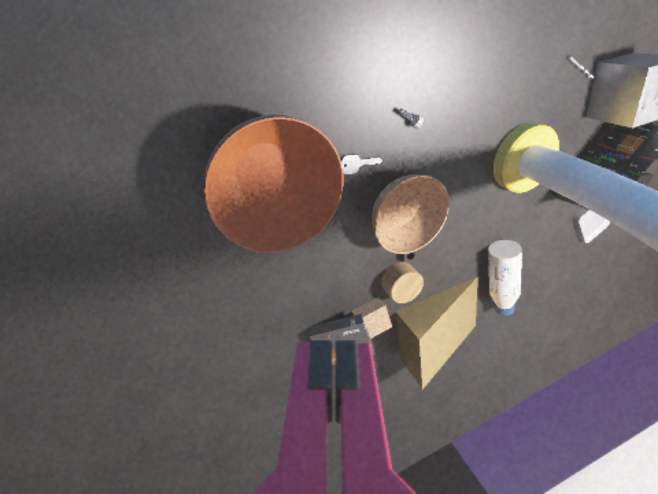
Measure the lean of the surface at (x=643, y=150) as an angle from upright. 0 deg
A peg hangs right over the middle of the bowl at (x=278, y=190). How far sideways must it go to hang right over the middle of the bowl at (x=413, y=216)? 0.176 m
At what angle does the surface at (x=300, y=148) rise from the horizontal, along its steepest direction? 38 deg
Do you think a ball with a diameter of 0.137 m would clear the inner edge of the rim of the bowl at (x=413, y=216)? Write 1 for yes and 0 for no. 0
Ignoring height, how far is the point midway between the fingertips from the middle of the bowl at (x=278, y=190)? 0.065 m
